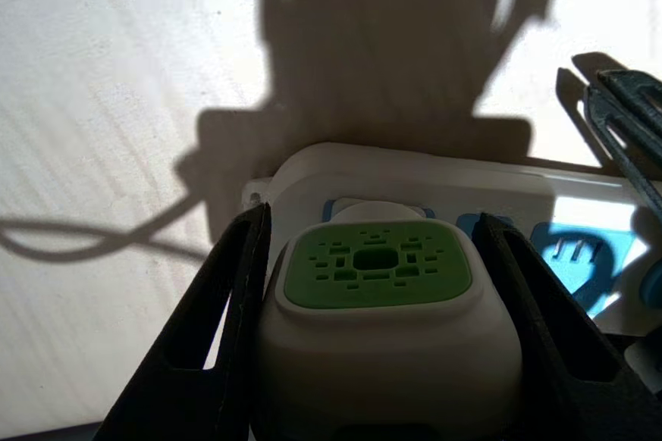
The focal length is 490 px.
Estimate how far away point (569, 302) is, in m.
0.097
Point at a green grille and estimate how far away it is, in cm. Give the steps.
Position in the image: (365, 265)
Opposite edges: (288, 268), (466, 261)
Size in the image = √((466 - 288)² + (268 - 261)²) = 178 px
Actual size ≈ 3.5 cm
Distance = focal length × actual size / size in the image = 490 × 3.5 / 178 = 9.6 cm
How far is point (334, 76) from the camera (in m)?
0.167
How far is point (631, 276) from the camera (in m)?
0.185
